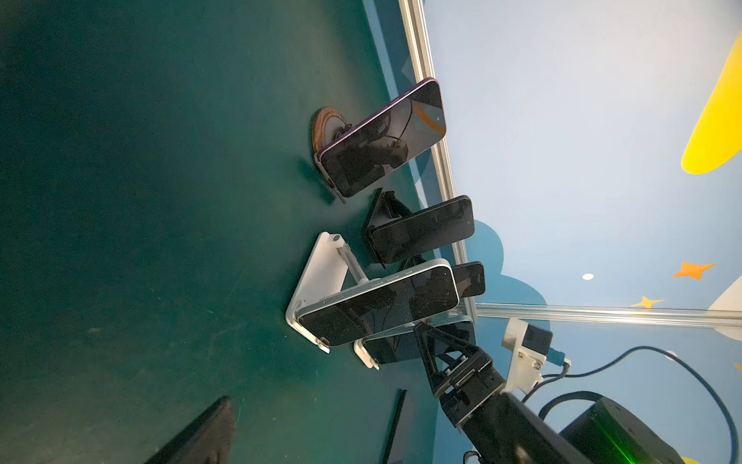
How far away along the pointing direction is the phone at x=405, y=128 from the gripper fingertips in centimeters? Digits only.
23.7
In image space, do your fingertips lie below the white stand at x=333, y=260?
yes
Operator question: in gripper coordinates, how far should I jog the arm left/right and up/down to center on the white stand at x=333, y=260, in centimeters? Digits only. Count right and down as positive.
(-3.8, 6.2)
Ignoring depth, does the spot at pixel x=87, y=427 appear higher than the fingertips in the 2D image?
no
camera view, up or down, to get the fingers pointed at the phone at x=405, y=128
up
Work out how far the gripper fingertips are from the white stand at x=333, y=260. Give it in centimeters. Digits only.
21.5
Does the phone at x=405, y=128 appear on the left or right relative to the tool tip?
right
